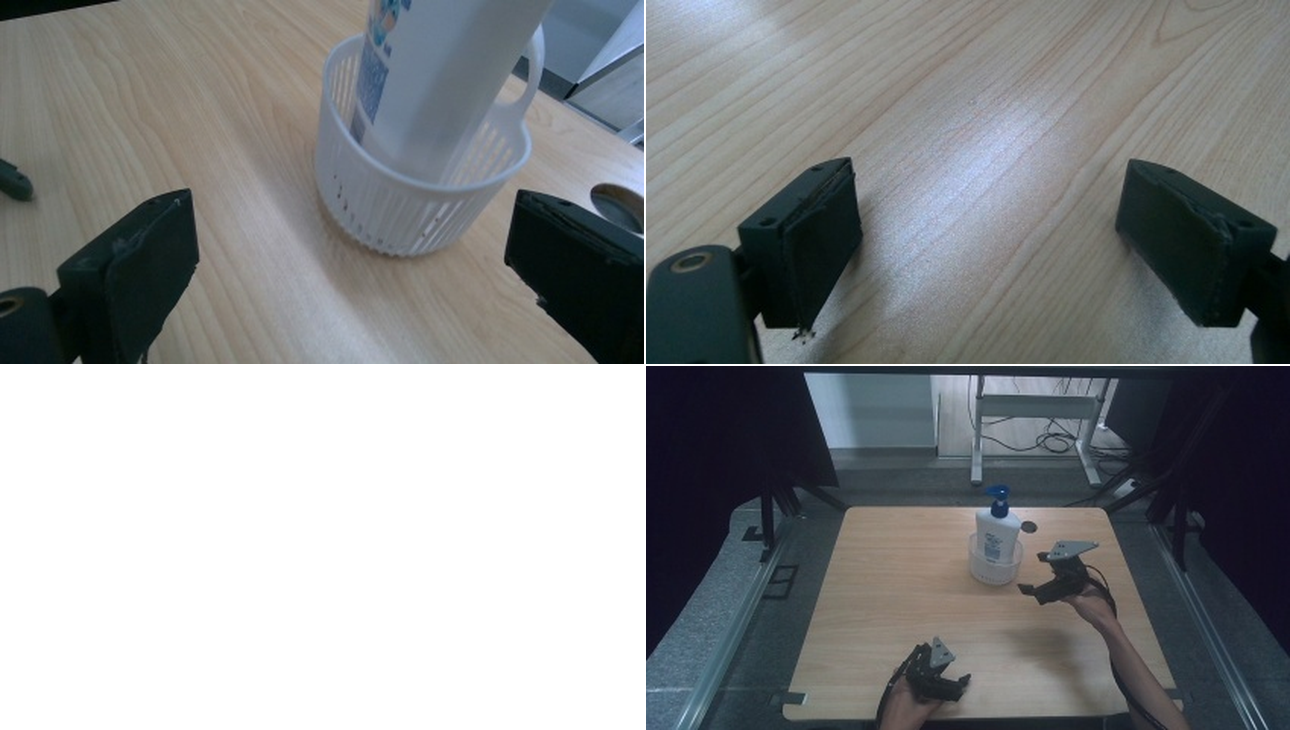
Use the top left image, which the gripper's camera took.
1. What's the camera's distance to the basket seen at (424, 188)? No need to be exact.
15 centimeters.
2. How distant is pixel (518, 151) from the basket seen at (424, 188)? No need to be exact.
6 centimeters.
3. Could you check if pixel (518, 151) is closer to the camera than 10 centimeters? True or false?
False.
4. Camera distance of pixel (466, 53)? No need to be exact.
12 centimeters.
